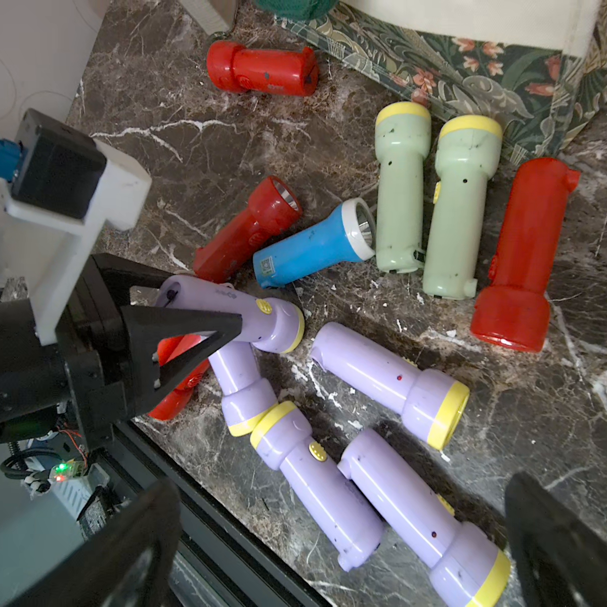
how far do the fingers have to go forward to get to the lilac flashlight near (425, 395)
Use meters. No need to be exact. Roughly 0.11 m
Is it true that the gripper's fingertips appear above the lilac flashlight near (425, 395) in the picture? No
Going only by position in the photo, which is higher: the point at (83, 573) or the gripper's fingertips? The gripper's fingertips
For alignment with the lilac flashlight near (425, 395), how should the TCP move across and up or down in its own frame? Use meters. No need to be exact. Right 0.05 m / down 0.07 m
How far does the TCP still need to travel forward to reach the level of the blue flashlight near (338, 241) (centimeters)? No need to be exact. Roughly 20 cm
